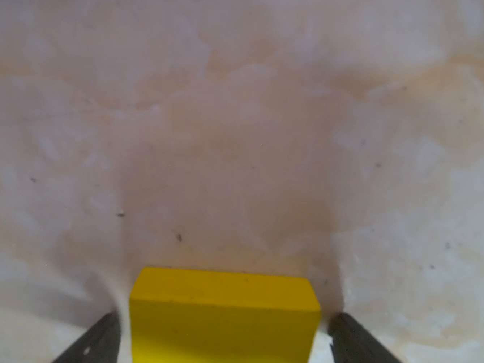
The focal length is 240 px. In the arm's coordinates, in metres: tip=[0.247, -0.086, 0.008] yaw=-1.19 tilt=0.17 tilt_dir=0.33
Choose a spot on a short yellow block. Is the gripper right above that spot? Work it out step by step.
Short yellow block: at (222, 336)
Spot straight below the gripper: (223, 329)
Gap right in the picture ~ 0.000 m
Gap up in the picture ~ 0.011 m (measured in the arm's xy plane; from this camera angle, the point appears below the landing spot)
Picture right, in the arm's axes = (cos(yaw), sin(yaw)) = (cos(-1.19), sin(-1.19)) = (0.372, -0.928)
Picture up, in the arm's axes = (-sin(yaw), cos(yaw)) = (0.928, 0.372)
Move = gap right * picture right + gap up * picture up = 0.000 * (0.372, -0.928) + 0.011 * (0.928, 0.372) = (0.010, 0.004) m
Goal = tip + move = (0.247, -0.086) + (0.010, 0.004) = (0.257, -0.082) m
Length of the move = sqrt(0.010**2 + 0.004**2) = 0.011 m
Lined up (within 0.02 m)? 0.011 < 0.02, so yes
